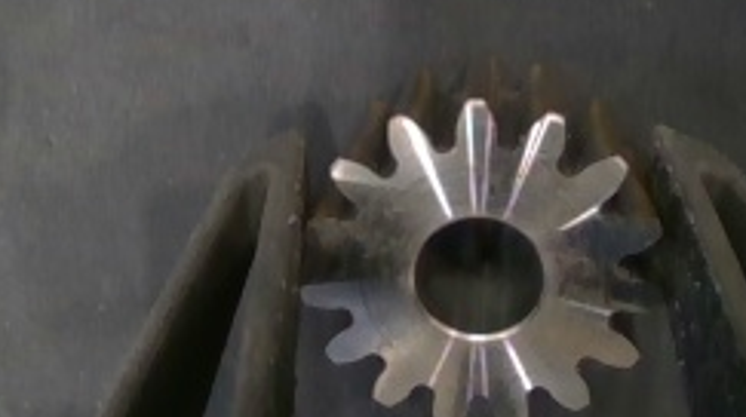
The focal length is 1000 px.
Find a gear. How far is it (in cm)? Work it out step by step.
Pixel: (480, 289)
Edges: (336, 239), (620, 293)
Apparent span = √((620 − 336)² + (293 − 239)²) = 289 px
True span ≈ 3.4 cm
Distance = focal length × true span / apparent span = 1000 × 3.4 / 289 = 11.8 cm
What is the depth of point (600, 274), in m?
0.12
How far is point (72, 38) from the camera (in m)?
0.14
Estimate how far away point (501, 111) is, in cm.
12.5
